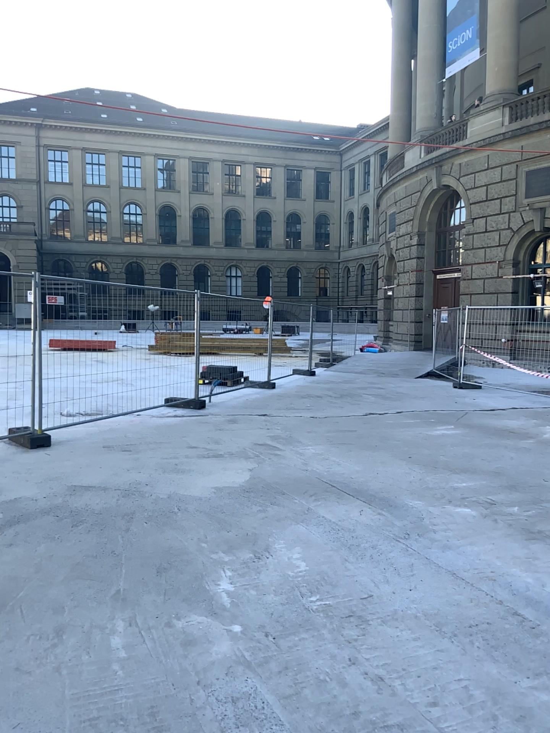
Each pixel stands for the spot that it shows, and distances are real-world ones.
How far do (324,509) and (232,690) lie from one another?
95.0 inches

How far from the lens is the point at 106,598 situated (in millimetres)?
3309

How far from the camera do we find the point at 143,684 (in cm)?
257

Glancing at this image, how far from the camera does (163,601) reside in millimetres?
3301

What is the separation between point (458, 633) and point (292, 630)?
0.84 metres

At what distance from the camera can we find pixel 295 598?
3385mm

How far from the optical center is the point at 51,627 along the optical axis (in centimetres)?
300

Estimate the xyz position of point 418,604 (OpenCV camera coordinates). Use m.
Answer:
(0.79, 1.35, 3.35)

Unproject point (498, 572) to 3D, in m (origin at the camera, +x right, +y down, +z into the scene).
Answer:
(1.40, 1.33, 3.79)

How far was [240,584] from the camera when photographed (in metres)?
3.54

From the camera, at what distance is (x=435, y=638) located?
3002mm

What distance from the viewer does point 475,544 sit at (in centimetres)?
425

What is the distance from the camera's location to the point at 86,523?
14.3ft

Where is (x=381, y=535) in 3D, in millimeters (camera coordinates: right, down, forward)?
(769, 1270, 4371)
